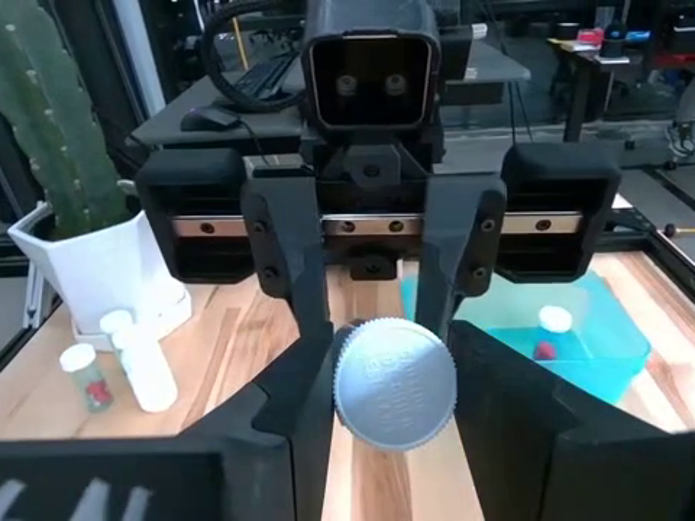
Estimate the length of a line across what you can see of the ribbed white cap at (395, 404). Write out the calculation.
Real size ≈ 2.5 cm
Edge pixels: (395, 319), (395, 450)
Apparent size = 450 - 319 = 131 px
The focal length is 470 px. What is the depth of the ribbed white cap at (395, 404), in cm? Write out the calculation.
Distance = focal length · real size / apparent size = 470 · 2.5 / 131 = 9.0 cm
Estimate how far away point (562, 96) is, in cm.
306.3
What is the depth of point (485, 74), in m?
0.87
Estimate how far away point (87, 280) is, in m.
0.41
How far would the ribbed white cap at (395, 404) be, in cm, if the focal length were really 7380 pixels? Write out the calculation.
Distance = focal length · real size / apparent size = 7380 · 2.5 / 131 = 140.8 cm
